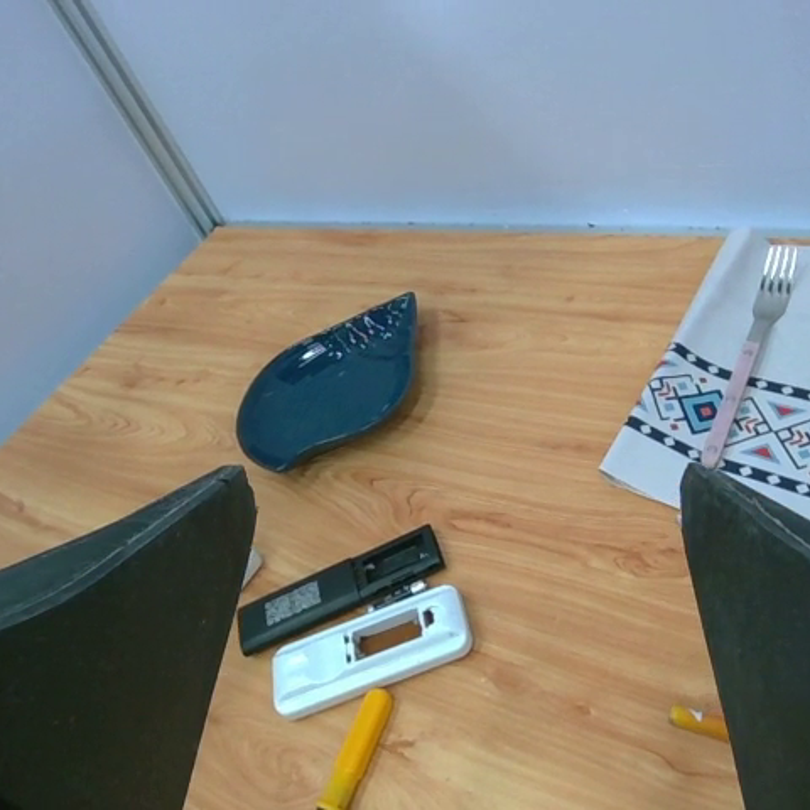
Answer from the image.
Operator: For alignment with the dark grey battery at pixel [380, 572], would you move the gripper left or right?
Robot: Left
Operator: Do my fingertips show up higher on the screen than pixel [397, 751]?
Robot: Yes
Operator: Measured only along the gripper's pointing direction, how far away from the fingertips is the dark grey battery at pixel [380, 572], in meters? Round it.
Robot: About 0.15 meters
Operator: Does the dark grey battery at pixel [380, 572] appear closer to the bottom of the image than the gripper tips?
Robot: Yes
